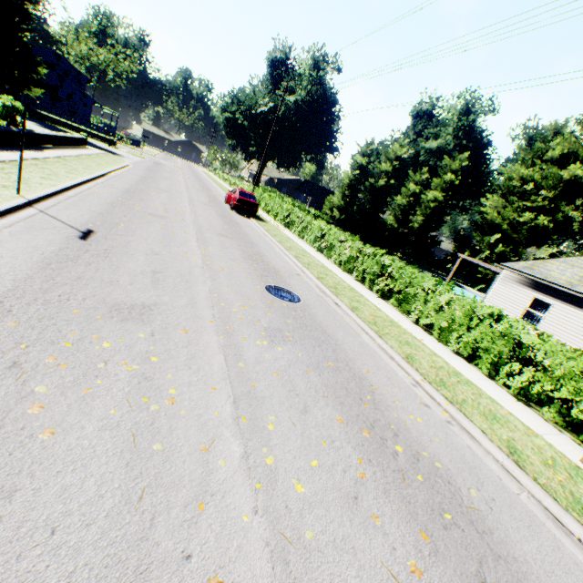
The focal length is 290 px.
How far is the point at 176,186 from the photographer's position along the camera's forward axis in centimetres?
2284

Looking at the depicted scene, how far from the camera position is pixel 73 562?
1938 mm

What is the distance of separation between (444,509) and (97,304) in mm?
5643

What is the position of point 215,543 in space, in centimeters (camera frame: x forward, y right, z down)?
(233, -61, 201)

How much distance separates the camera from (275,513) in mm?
2719

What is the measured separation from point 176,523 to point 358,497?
191 cm

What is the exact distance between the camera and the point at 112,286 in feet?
17.6

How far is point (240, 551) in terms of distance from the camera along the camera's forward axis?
2.34 metres

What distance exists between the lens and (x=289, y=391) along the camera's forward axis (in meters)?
4.47

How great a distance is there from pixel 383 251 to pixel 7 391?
13.7m

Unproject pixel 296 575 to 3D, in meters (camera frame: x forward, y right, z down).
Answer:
(2.33, 0.04, 2.27)

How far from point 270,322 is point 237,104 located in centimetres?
4632

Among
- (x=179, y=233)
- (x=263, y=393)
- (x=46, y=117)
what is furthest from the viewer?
(x=46, y=117)

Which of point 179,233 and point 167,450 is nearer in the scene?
point 167,450

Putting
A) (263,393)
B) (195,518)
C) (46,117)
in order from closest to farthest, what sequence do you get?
(195,518), (263,393), (46,117)

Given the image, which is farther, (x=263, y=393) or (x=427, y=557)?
(x=263, y=393)

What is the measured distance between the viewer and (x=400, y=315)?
11039 millimetres

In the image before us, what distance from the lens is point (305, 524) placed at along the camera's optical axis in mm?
2729

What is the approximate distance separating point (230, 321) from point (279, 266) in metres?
5.93

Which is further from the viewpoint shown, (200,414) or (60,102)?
(60,102)

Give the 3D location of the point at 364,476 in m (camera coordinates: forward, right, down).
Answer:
(3.49, 0.88, 2.22)

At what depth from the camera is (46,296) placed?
4.41 metres

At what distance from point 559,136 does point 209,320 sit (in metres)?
51.5
